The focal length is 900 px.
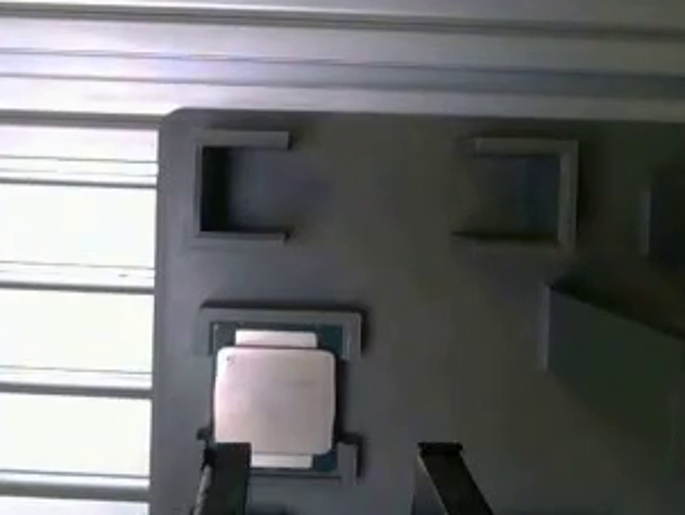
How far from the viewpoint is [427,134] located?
0.33 metres

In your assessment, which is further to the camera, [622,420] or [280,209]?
[280,209]

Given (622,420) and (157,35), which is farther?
(157,35)

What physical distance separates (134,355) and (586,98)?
0.19m

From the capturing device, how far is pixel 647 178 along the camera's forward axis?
0.34 metres

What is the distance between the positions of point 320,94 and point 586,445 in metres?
0.16

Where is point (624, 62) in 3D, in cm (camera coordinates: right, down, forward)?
(10.4, -7.2, 33.7)

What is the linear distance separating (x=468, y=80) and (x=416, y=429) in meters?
0.13

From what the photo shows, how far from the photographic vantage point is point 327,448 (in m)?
0.32

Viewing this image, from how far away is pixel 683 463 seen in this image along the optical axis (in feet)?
0.68

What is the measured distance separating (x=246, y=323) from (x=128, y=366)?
0.171 feet

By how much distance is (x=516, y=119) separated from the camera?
1.089ft

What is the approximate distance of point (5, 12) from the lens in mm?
319

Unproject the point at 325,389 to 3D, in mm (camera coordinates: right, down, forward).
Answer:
(-7, 46, 319)

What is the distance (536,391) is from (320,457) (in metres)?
0.08

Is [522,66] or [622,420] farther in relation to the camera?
[522,66]

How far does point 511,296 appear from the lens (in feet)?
1.10

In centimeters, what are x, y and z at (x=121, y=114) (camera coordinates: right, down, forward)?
(-8.2, -5.3, 32.6)

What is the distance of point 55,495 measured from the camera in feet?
1.11

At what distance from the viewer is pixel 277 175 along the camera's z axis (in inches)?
12.78

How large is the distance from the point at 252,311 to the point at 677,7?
7.54 inches
